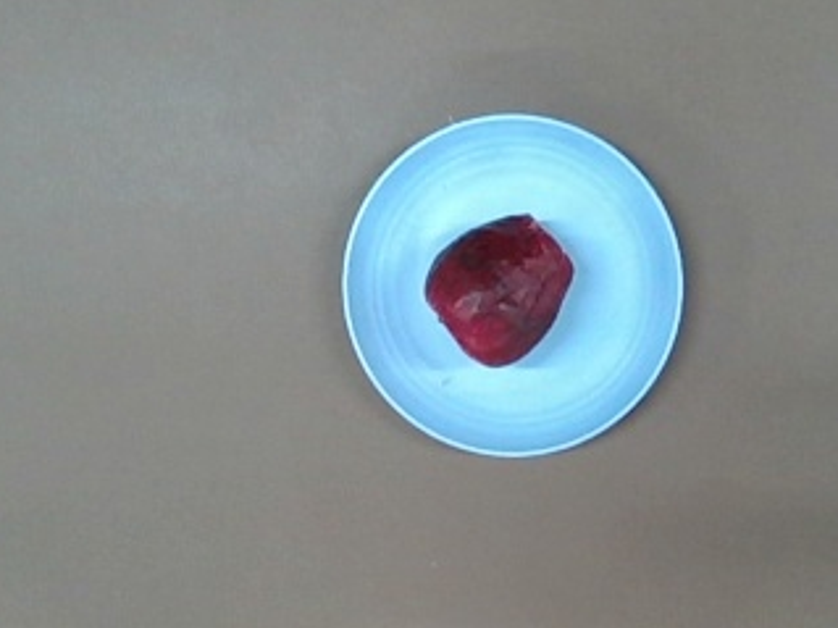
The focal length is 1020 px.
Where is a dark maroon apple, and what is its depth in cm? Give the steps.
Position in the image: (500, 277)
Endpoints: (450, 329), (556, 244)
Span in the image = sqrt((556 - 450)**2 + (329 - 244)**2) = 136 px
Real span ~ 7.5 cm
Depth = focal length * real span / span in the image = 1020 * 7.5 / 136 = 56.2 cm
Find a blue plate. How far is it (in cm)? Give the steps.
Position in the image: (476, 172)
Endpoints: (513, 116), (513, 455)
Span in the image = 455 - 116 = 339 px
Real span ~ 19.9 cm
Depth = focal length * real span / span in the image = 1020 * 19.9 / 339 = 59.9 cm
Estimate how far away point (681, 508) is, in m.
0.637
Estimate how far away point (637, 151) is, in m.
0.602
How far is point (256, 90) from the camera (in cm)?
60.7
